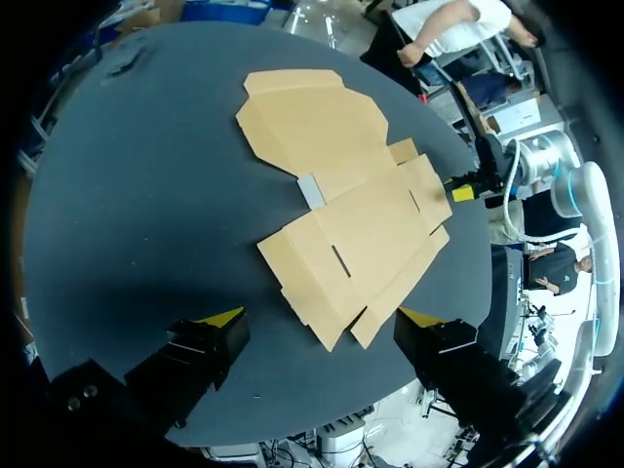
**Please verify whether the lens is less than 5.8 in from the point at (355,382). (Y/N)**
N

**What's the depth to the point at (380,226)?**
283 mm

